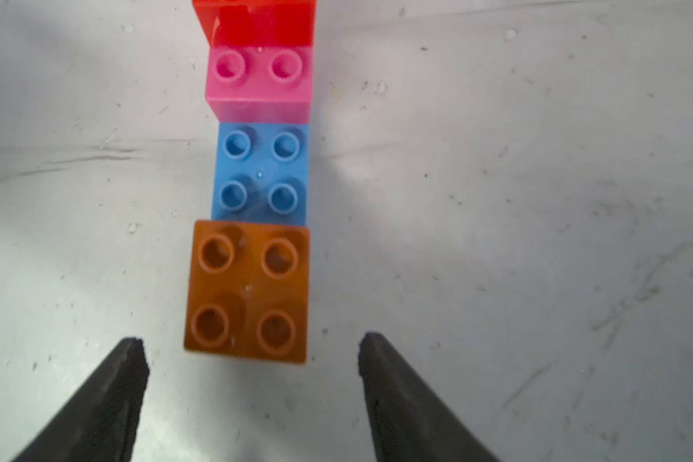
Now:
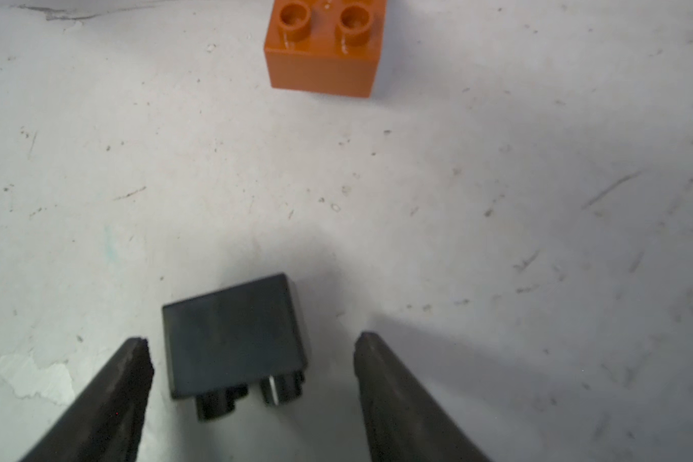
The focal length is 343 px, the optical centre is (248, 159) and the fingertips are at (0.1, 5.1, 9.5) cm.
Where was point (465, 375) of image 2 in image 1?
out of view
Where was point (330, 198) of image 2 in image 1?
[273, 413]
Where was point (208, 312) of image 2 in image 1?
out of view
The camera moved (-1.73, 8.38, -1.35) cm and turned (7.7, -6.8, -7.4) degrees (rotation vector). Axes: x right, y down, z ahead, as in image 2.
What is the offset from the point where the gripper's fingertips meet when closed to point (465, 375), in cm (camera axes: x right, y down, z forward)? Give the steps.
In image 1: out of view, so can't triangulate
Estimated depth ≈ 9.2 cm
Right of the camera ≈ 5.9 cm
Down from the camera ≈ 5.4 cm
Offset = (right, down, depth) − fingertips = (5.9, 5.4, 9.2) − (0.1, 5.1, 9.5) = (5.8, 0.3, -0.3) cm
Between the fingers? no
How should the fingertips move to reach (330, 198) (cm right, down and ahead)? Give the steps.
In image 1: (273, 413)
Lens distortion: small
With the camera's turn undone = (273, 413) rotated by (-7.7, 6.8, 7.4) degrees = (279, 500)
Disparity in y = 500 − 198 = 302 px
Pixels from centre = 500 − 159 = 341 px
Depth = (focal length × move down − pixels from centre × move ahead) / disparity = (343 × 8.38 − 341 × (-1.35)) / 302 = (2874.34 − (-460.35)) / 302 = 3334.69 / 302 = 11.0 cm
Right of the camera = (x − centre x) × depth / focal length = (330 − 248) × 11.0 / 343 = 2.6 cm
Down from the camera = (y − centre y) × depth / focal length = (198 − 159) × 11.0 / 343 = 1.3 cm
Offset = (right, down, depth) − fingertips = (2.6, 1.3, 11.0) − (0.1, 5.1, 9.5) = (2.5, -3.8, 1.5) cm
Between the fingers? no
